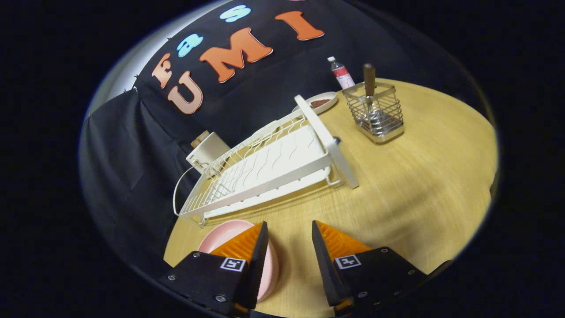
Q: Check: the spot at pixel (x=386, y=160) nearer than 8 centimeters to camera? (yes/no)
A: No
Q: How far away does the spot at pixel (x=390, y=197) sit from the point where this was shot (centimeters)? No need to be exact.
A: 13 centimeters
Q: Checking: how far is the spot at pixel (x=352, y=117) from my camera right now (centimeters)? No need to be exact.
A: 34 centimeters
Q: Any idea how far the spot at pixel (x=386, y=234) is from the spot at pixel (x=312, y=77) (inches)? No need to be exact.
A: 29 inches
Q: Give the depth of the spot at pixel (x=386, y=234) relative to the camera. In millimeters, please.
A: 103 millimeters
